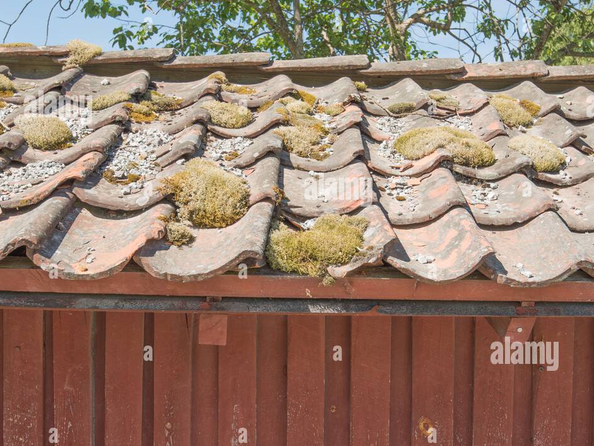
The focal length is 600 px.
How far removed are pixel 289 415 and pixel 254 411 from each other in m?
0.18

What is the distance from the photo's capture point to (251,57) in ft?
15.4

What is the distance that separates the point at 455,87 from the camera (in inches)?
181

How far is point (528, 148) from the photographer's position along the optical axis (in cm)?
331

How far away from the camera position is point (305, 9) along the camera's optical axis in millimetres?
11706

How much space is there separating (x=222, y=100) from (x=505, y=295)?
249cm

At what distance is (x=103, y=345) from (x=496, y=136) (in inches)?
99.2

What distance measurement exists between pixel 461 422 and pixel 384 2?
9.59 meters

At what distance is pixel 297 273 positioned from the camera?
2.28 meters

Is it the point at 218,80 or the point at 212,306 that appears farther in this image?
the point at 218,80

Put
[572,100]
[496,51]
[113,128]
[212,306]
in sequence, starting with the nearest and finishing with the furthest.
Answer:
[212,306]
[113,128]
[572,100]
[496,51]

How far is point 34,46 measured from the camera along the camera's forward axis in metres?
4.79

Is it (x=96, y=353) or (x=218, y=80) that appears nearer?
(x=96, y=353)

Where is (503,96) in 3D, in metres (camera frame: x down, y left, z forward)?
(-0.93, -1.51, 4.25)

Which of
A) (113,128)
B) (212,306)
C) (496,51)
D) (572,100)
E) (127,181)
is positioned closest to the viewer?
(212,306)

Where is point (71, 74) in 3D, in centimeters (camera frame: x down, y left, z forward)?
(-109, 166, 450)

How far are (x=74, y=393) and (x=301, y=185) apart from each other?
61.8 inches

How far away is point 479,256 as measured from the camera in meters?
2.24

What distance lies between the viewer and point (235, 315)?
305 centimetres

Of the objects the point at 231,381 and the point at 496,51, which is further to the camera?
the point at 496,51

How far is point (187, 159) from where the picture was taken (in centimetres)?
308

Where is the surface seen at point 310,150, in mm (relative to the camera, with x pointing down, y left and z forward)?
(-403, -79, 3322)

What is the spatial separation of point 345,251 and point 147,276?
2.49ft
